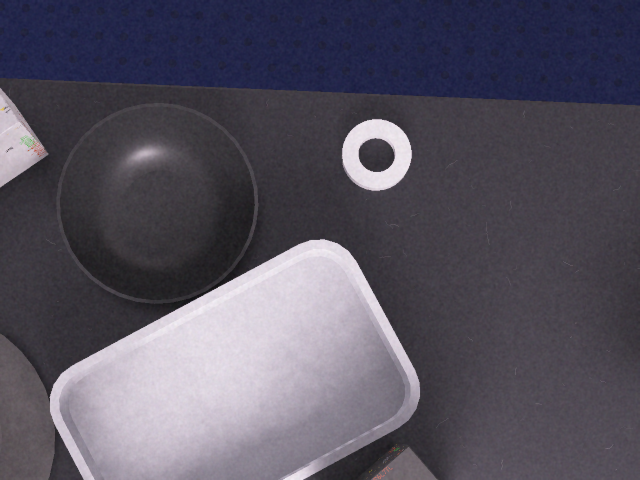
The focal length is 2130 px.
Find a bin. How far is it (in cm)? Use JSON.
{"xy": [244, 380], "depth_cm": 183.0}
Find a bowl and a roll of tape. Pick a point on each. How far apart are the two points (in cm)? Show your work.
Bowl: at (157, 203), depth ≈ 184.1 cm
Roll of tape: at (385, 134), depth ≈ 183.4 cm
Gap across the image ≈ 20.5 cm
Depth gap = 184.1 − 183.4 = 0.7 cm
Total distance = √(gap across the image² + depth gap²) = √(20.5² + 0.7²) = 20.5 cm
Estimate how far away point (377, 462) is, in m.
1.796
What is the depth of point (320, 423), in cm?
182.8
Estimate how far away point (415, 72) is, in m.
2.704
